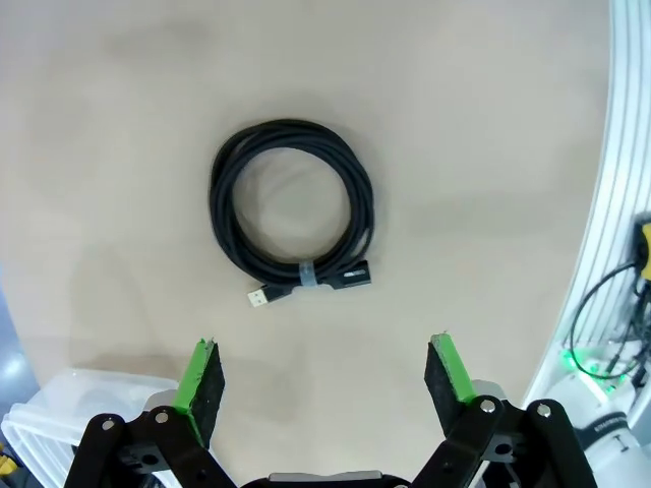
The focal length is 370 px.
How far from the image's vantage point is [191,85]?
236mm

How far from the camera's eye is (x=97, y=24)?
21.2 cm

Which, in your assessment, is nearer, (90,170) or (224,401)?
(90,170)

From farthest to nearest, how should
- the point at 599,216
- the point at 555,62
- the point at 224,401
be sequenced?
the point at 599,216
the point at 224,401
the point at 555,62

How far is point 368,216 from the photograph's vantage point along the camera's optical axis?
25.7 centimetres

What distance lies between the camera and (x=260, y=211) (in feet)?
0.893

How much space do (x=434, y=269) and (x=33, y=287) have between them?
1.312 ft

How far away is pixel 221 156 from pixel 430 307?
0.206 metres

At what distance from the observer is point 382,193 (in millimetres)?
266

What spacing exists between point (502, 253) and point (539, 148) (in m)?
0.092

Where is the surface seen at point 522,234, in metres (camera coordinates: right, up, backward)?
(0.165, 0.014, -0.276)

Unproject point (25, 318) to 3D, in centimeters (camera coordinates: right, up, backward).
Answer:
(-34.4, -7.8, -32.2)

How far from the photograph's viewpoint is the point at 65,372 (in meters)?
0.327

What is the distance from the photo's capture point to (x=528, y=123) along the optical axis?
0.241m

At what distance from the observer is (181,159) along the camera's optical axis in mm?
257

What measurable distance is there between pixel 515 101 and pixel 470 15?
0.236 feet

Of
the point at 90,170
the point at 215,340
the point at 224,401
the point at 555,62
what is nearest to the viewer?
the point at 555,62

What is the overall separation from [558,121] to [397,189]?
5.80 inches

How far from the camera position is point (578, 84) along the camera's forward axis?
0.225 metres

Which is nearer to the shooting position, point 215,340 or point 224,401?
point 215,340

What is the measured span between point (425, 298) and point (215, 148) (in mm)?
205

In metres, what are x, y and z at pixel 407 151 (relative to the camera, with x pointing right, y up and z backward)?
(0.060, 0.071, -0.254)

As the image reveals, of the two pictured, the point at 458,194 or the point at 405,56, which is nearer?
the point at 405,56
